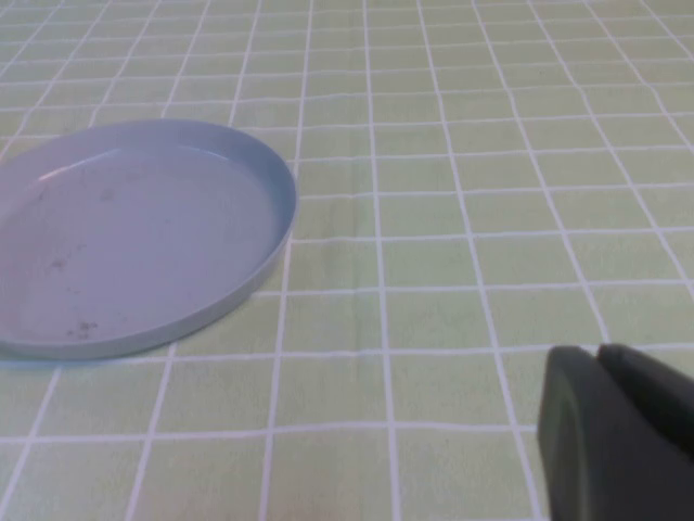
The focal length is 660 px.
In this image, the depth of the grey-blue plate at 131,232 is roughly 0.370 meters.
Point 304,289 appears at a camera distance of 0.335 meters.
The distance of point 310,443 from point 304,289 is about 0.091 meters.
Point 40,446 is at a depth of 0.271 meters.
In the depth comparison of point 117,85 and point 310,443, the closer one is point 310,443.
Comparing point 140,221 with point 299,97, the nearer to the camera is point 140,221.
The camera sees point 193,112 at a depth of 0.475 meters.
In the real scene, the grey-blue plate at 131,232 and point 193,112 are separated by 0.141 meters, point to point.
